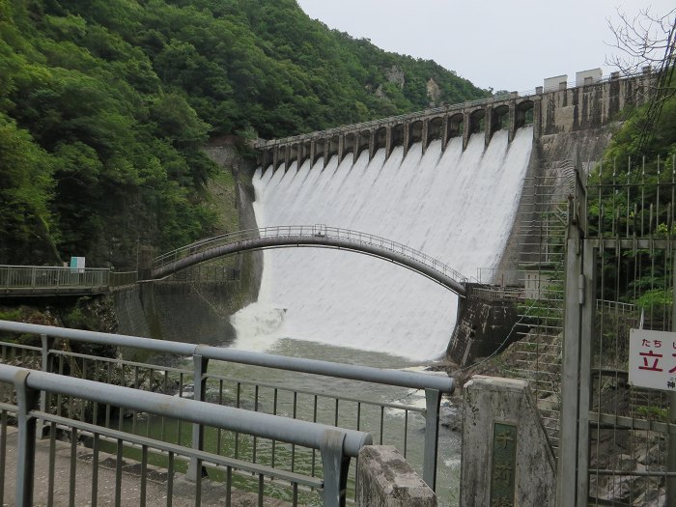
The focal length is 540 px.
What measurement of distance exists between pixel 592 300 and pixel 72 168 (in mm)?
19219

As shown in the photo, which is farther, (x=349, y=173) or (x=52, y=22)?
(x=349, y=173)

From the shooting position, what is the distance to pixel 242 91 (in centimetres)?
4100

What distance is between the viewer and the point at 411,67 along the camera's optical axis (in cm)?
6519

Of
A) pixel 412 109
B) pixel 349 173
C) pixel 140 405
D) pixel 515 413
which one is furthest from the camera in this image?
pixel 412 109

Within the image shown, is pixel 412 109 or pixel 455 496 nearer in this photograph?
pixel 455 496

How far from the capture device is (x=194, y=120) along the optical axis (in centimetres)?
3044

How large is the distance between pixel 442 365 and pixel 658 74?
15217mm

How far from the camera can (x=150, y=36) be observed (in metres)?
39.2

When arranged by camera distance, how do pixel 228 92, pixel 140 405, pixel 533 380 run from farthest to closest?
pixel 228 92, pixel 533 380, pixel 140 405

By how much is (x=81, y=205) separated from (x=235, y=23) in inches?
1345

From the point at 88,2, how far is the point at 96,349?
1041 inches

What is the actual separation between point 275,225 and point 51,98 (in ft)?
50.6

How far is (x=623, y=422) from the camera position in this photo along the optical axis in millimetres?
3691

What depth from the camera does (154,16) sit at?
132 feet

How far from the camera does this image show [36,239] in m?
15.4

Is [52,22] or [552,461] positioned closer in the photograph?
[552,461]

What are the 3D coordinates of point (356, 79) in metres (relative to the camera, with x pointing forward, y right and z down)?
(57.03, 2.00, -18.46)

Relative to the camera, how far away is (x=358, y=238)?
27.8 meters

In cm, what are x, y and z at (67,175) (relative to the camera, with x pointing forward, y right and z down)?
(1995, -1006, -291)

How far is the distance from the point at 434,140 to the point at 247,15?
3466cm

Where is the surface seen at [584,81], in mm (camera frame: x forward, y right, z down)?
(23750, 10910, -7601)

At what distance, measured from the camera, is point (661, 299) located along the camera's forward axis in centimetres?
827
